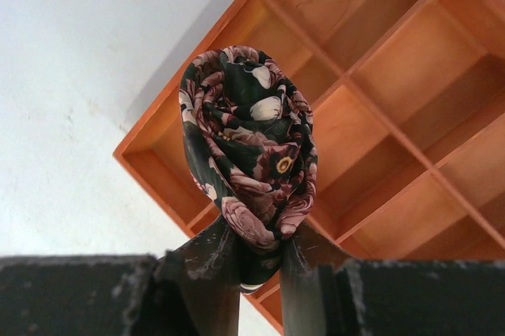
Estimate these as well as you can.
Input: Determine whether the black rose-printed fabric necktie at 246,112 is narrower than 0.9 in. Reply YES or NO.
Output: NO.
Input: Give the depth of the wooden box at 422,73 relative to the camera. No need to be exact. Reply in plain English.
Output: Somewhere near 9 in.
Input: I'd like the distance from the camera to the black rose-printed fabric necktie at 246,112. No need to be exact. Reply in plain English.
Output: It's 5 in away.
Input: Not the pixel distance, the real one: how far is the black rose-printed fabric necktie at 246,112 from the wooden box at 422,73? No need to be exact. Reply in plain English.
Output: Somewhere around 7 in.
